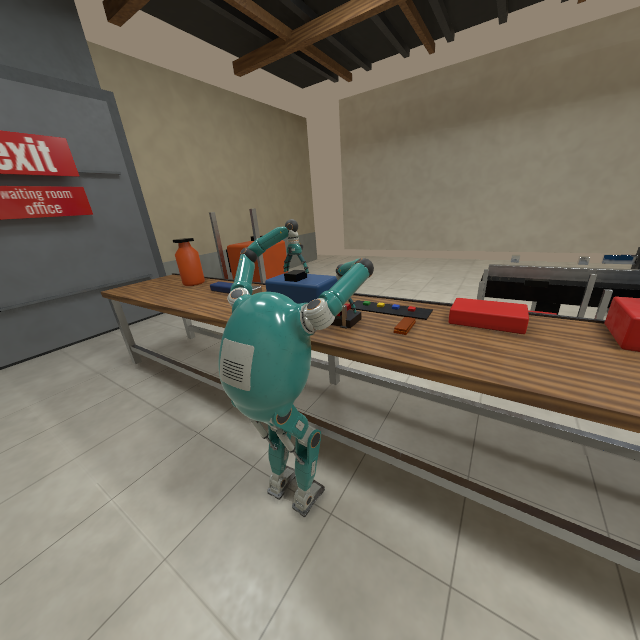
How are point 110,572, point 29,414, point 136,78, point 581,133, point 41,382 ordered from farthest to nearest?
point 581,133 > point 136,78 > point 41,382 > point 29,414 > point 110,572

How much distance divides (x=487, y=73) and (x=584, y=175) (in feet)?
11.09

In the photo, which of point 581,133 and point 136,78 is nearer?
point 136,78

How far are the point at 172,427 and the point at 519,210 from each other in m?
9.05

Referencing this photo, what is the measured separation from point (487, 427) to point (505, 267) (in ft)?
6.61

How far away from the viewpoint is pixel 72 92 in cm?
350.1

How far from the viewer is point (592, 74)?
583.0 centimetres

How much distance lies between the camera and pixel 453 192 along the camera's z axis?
7926 millimetres

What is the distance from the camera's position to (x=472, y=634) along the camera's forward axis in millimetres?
1047

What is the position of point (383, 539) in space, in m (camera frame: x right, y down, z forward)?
(0.316, 1.093, 1.364)

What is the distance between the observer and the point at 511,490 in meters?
1.54

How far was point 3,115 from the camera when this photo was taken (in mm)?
3037

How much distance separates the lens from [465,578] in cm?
120.2

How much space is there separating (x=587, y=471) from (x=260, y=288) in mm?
2493

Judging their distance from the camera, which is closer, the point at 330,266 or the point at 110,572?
the point at 110,572

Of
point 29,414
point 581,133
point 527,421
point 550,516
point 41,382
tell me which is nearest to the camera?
point 550,516

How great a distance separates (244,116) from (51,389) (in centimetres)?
594.4

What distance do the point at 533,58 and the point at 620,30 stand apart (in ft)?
4.53

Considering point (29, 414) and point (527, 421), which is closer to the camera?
point (527, 421)

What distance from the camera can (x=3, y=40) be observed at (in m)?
3.05

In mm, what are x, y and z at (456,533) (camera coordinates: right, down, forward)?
(680, 1064, 1365)

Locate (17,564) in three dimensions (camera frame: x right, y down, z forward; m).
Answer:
(-1.524, 1.232, 1.380)

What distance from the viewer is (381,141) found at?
27.777 feet
